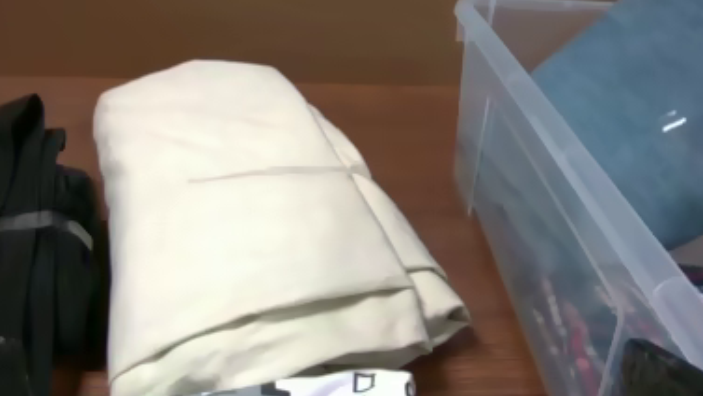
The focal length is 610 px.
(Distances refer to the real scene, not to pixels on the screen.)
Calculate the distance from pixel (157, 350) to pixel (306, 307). 7.1 cm
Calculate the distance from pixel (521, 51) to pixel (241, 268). 26.6 cm
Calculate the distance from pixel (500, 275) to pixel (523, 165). 8.4 cm
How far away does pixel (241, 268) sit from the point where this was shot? 31.2 cm
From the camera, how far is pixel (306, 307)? 29.8 cm
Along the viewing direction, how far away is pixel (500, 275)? 39.2 cm
